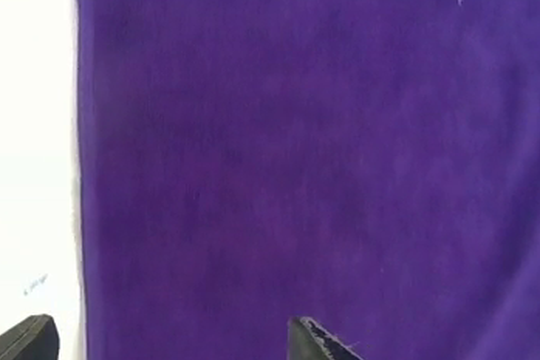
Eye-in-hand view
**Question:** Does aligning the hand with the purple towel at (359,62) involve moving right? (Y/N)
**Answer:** Y

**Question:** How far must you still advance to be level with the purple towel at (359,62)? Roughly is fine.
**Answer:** 0.15m

